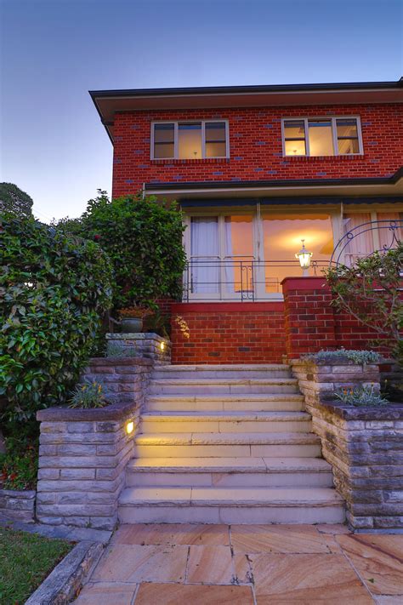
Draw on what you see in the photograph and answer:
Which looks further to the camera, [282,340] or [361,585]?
[282,340]

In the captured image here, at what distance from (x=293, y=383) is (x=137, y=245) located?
3.12 metres

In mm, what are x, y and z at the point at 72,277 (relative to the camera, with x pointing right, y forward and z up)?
(-1259, 3049, 241)

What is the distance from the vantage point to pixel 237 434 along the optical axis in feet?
10.8

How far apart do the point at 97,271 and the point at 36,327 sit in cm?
90

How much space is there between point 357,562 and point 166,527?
54.0 inches

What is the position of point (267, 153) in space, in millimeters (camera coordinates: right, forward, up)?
(1742, 8250, 3934)

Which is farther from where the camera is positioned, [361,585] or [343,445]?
[343,445]

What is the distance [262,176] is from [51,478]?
7874mm

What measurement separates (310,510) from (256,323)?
366 centimetres

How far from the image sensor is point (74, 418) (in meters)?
2.56

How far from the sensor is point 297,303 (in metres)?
4.01

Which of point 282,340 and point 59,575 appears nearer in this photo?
point 59,575

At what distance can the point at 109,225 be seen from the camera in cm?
502

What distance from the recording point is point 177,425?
134 inches

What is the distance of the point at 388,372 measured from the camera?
3766 mm

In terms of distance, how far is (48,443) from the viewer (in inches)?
100

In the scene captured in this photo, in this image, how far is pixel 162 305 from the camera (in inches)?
271

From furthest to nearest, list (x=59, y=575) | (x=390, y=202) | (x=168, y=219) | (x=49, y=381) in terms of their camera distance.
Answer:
1. (x=390, y=202)
2. (x=168, y=219)
3. (x=49, y=381)
4. (x=59, y=575)

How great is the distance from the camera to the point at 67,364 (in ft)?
9.60

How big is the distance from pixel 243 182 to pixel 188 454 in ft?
19.4

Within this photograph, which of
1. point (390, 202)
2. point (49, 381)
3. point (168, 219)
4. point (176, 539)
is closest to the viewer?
point (176, 539)

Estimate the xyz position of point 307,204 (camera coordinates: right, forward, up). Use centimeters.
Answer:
(253, 747, 234)
